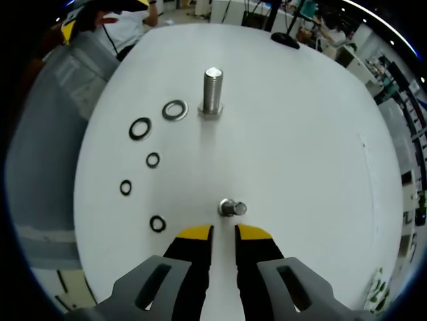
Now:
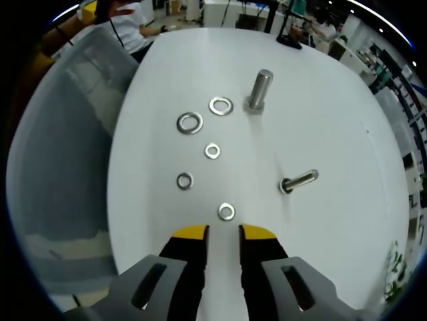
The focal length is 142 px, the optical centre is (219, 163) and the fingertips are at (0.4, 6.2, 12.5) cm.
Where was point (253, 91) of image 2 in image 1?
[204, 95]
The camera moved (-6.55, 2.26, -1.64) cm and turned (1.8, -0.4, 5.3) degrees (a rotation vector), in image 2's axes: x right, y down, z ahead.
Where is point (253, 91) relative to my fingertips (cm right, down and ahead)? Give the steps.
Match in image 1: (204, 95)
Lens distortion: too large to triangulate
Depth by eye: about 16.4 cm
Right of the camera: about 4.5 cm
Down from the camera: about -9.3 cm
From the fingertips = (right, down, depth) - fingertips = (4.5, -9.3, 16.4) - (0.4, 6.2, 12.5) = (4.1, -15.5, 3.9) cm
Between the fingers? no
